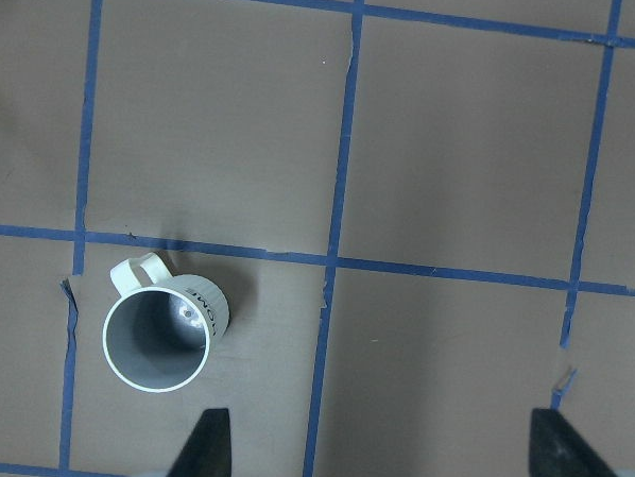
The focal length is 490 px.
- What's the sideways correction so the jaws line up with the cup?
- 0.179 meters to the left to line up with the cup.
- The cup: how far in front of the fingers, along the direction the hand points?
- It's 0.305 meters.
